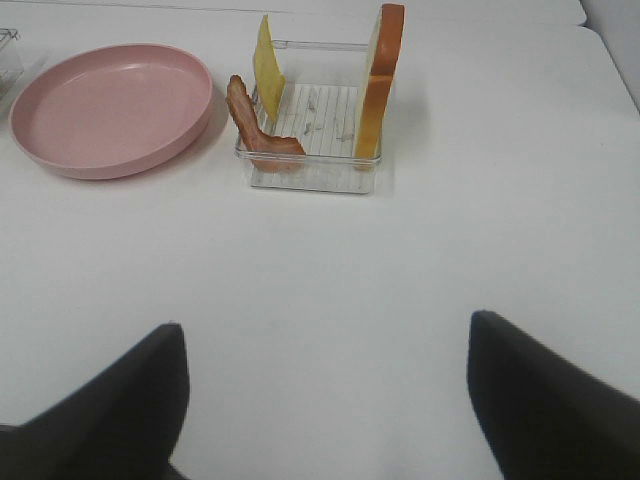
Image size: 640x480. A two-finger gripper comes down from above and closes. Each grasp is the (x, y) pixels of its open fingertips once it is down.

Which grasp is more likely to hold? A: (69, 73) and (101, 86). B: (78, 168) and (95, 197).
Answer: A

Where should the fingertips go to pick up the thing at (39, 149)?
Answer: [[172, 119], [218, 127]]

